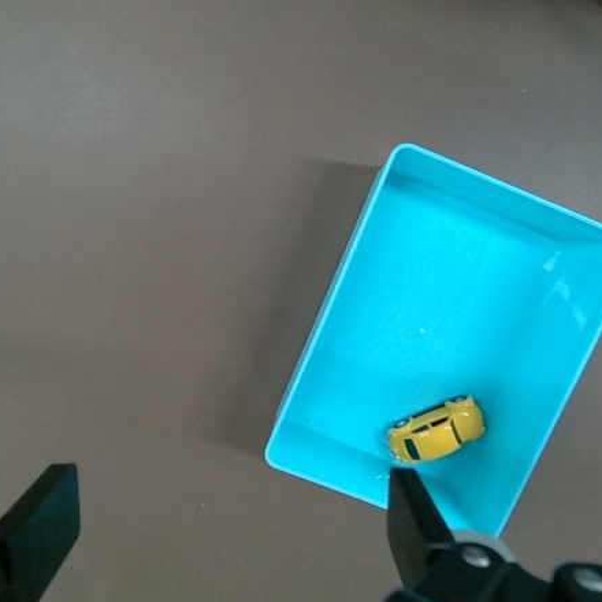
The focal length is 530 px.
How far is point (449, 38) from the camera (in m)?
0.543
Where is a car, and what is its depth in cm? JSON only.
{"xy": [426, 435], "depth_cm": 55.3}
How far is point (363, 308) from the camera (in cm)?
58.0
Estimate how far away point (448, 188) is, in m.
0.544
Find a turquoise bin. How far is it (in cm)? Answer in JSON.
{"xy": [475, 288], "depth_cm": 57.3}
